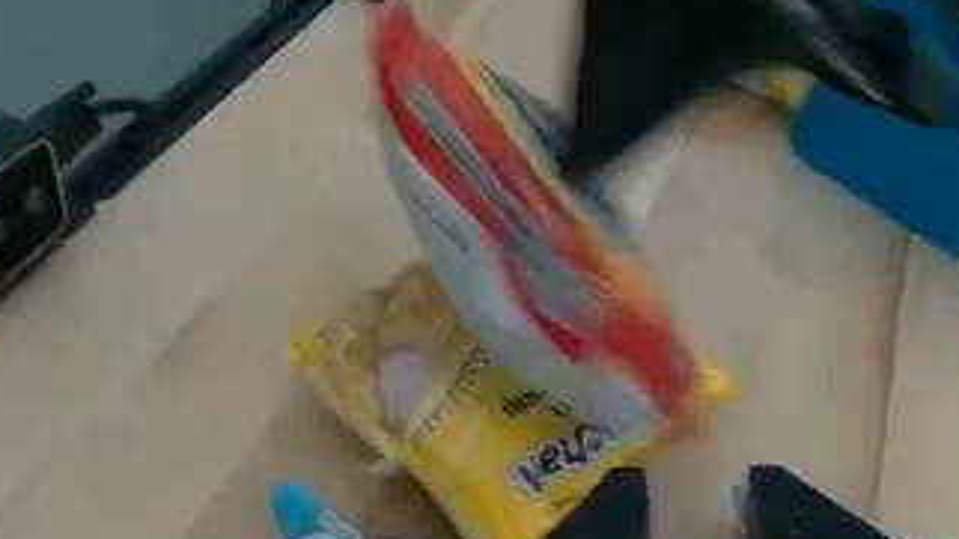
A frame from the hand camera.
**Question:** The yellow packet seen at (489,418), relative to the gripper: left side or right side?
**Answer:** left

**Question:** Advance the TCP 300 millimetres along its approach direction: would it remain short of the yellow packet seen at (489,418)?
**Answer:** No

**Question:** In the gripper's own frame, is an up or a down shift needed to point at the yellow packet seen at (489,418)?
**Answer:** Down

